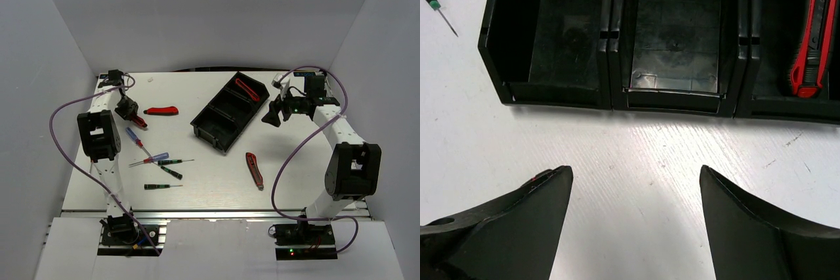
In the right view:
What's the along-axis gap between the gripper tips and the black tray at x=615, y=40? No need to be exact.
~14 centimetres
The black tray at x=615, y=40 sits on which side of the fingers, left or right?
left
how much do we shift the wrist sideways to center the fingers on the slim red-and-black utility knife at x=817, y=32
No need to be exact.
17 centimetres to the right
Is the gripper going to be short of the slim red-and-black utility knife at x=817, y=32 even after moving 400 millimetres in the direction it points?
nope
